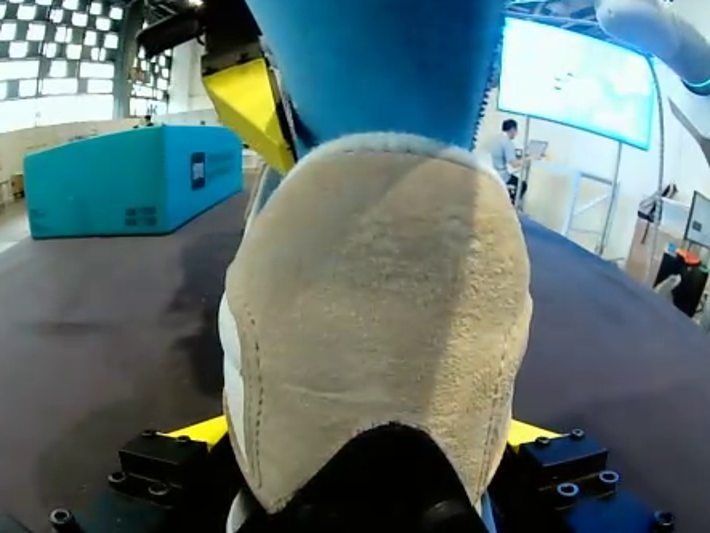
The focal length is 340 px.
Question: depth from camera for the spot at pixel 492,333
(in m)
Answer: 0.060 m

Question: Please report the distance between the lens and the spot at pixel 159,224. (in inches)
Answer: 14.9 in

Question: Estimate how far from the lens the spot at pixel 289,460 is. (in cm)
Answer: 6.0 cm

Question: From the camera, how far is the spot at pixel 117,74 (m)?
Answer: 4.487 m

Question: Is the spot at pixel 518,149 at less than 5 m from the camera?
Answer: Yes

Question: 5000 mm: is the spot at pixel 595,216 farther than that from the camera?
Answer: No

